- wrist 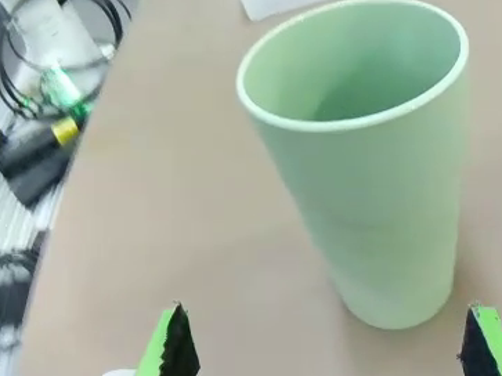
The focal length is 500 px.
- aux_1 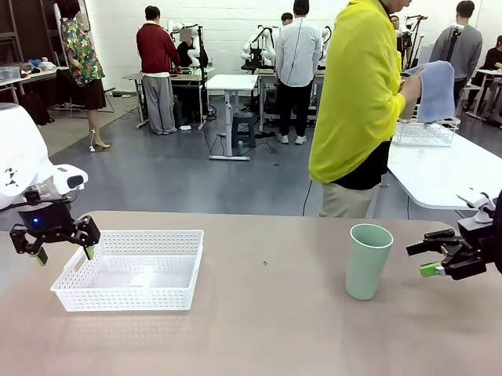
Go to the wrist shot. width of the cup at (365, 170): 75 mm
